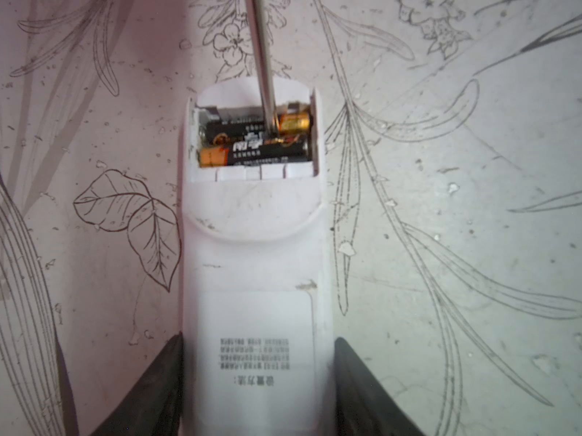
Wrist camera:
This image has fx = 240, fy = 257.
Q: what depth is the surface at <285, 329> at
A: Depth: 0.085 m.
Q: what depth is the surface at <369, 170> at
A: Depth: 0.108 m.
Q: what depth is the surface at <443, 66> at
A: Depth: 0.112 m.
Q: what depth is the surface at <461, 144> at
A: Depth: 0.108 m.
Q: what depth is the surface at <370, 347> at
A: Depth: 0.102 m.
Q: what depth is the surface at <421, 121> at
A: Depth: 0.110 m.
